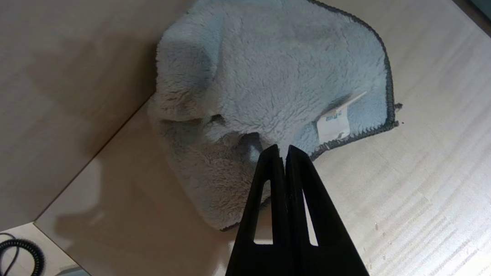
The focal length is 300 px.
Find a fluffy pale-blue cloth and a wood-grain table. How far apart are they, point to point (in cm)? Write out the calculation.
Fluffy pale-blue cloth: at (265, 89), depth: about 14.0 cm
Wood-grain table: at (442, 190), depth: about 20.7 cm
Difference across the image: about 13.7 cm
Depth difference = 20.7 - 14.0 = 6.7 cm
Distance = sqrt(difference across the image^2 + depth difference^2) = sqrt(13.7^2 + 6.7^2) = 15.3 cm
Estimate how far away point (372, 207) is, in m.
0.206
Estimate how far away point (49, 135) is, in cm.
13.7
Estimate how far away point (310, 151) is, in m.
0.182
